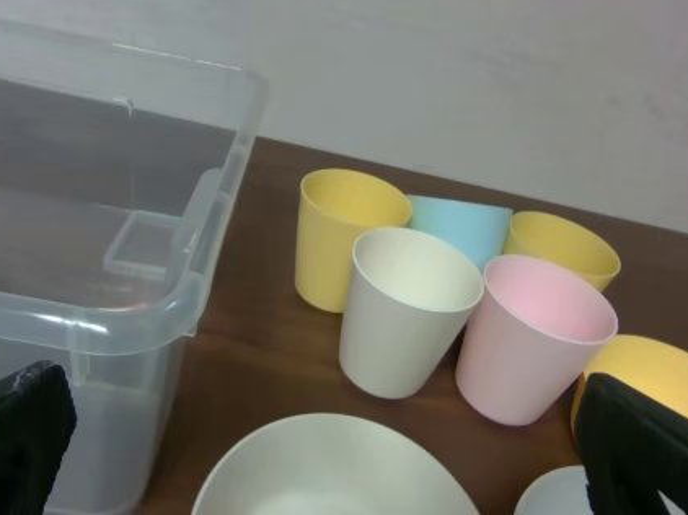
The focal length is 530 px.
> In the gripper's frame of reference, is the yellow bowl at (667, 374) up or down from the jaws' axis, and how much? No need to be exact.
down 6 in
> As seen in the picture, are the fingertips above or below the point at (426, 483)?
above
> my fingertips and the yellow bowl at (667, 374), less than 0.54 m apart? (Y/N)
Y
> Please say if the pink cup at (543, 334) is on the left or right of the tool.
right
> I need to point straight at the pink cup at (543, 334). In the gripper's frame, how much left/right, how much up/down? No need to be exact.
right 5 in, then down 4 in
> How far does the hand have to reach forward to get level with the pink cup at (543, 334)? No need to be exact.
6 in
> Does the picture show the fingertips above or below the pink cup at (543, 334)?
below
